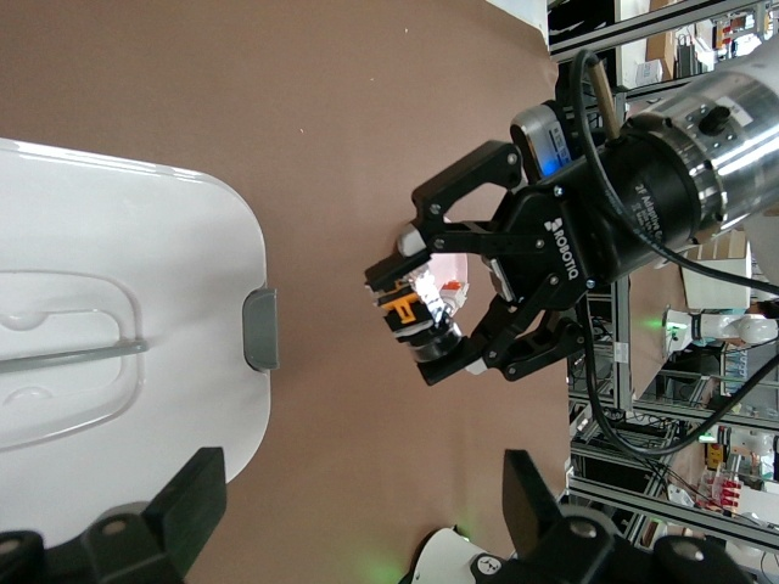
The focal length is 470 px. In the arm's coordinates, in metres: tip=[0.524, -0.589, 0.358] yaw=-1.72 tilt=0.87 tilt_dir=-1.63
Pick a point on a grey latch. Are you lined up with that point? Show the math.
Grey latch: at (261, 323)
Spot straight below the gripper: (129, 396)
Offset right in the picture ≈ 0.095 m
Offset up in the picture ≈ 0.041 m
Picture right, in the arm's axes = (cos(yaw), sin(yaw)) = (cos(-1.72), sin(-1.72)) = (-0.149, -0.989)
Picture up, in the arm's axes = (-sin(yaw), cos(yaw)) = (0.989, -0.149)
Move = offset right * picture right + offset up * picture up = 0.095 * (-0.149, -0.989) + 0.041 * (0.989, -0.149) = (0.026, -0.100) m
New position = tip + move = (0.524, -0.589) + (0.026, -0.100) = (0.550, -0.689) m
Distance to move = sqrt(0.026^2 + (-0.100)^2) = 0.103 m
Lined up (within 0.02 m)? 0.103 >= 0.02, so no
